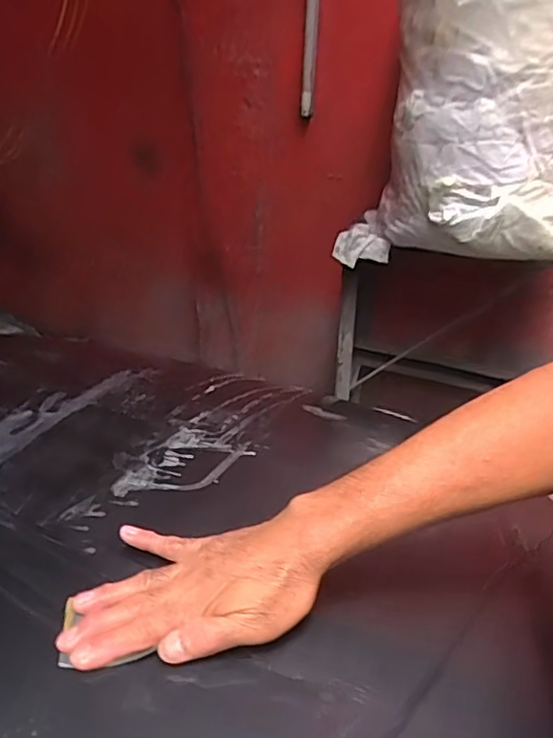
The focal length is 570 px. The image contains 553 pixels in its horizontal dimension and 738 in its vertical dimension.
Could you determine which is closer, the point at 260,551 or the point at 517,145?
the point at 260,551

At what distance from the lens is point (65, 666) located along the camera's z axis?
347 millimetres

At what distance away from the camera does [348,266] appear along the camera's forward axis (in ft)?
5.828

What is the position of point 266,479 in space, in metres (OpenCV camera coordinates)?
(-0.011, 0.136, 0.643)

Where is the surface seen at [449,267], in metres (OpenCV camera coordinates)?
(0.452, -0.213, 1.663)

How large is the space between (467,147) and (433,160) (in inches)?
3.38

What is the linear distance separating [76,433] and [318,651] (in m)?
0.394

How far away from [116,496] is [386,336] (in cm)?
151.9

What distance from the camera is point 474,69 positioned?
139.5 centimetres

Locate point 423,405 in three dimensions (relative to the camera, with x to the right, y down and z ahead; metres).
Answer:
(0.496, 0.168, 1.992)

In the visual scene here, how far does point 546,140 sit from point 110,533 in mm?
1284

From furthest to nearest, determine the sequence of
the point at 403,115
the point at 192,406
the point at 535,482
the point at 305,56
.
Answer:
the point at 305,56
the point at 403,115
the point at 192,406
the point at 535,482

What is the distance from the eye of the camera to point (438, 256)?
5.397 ft

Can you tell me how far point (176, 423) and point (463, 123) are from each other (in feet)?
3.391

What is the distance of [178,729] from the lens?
12.41 inches

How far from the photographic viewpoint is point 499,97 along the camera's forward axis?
1.388 metres

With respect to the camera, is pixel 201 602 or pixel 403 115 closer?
pixel 201 602

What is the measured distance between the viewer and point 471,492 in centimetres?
37.5

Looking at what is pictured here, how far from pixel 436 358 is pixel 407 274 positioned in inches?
14.16

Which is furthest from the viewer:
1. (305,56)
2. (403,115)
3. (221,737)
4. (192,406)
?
(305,56)

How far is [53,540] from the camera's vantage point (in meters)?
0.469

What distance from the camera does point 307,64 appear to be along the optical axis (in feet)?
6.602

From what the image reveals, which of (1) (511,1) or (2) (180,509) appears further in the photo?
(1) (511,1)
